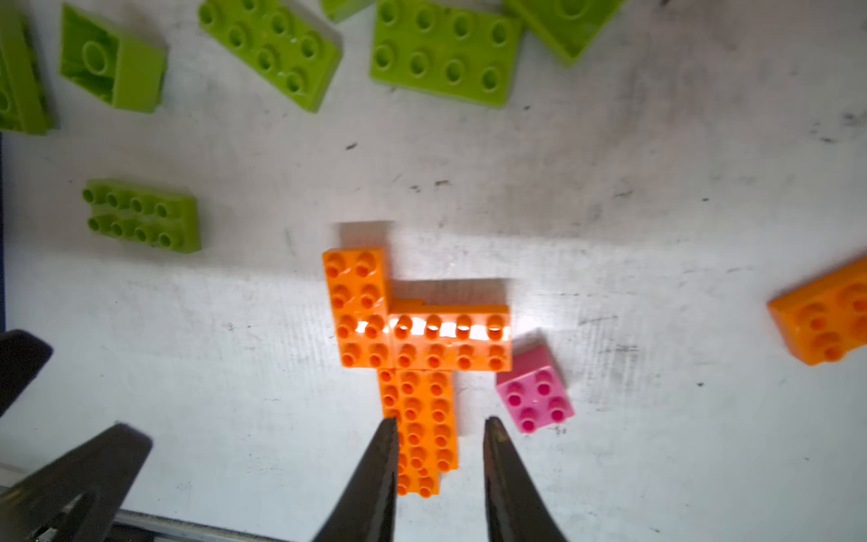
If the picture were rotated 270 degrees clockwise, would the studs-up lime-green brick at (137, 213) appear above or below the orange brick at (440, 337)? below
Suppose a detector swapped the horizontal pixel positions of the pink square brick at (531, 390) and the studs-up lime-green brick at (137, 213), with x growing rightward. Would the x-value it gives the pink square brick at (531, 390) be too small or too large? too small
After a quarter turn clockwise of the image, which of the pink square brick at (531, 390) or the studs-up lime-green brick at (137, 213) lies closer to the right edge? the studs-up lime-green brick
